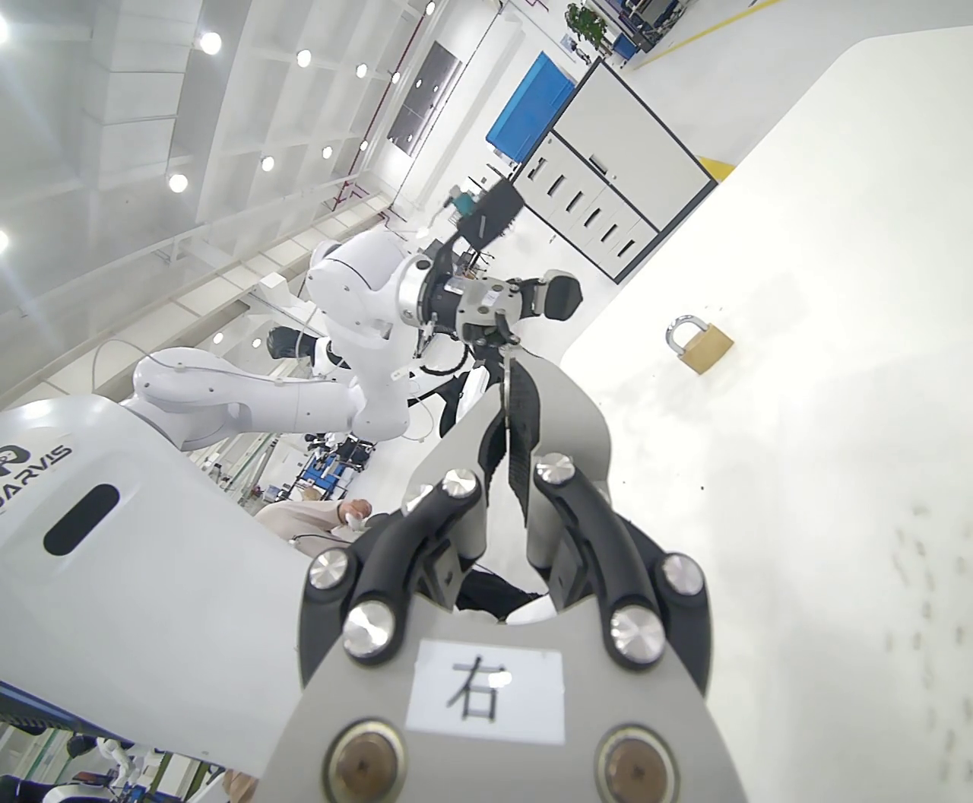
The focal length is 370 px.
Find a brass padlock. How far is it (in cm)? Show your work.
Pixel: (708, 344)
Edge pixels: (679, 359), (710, 323)
Span in pixels = √((710 - 679)² + (359 - 323)²) = 48 px
Actual span ≈ 4.2 cm
Depth = focal length · actual span / span in pixels = 370 · 4.2 / 48 = 32.4 cm
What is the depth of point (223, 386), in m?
0.504
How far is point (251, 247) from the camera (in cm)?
460.3
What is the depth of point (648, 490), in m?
0.340
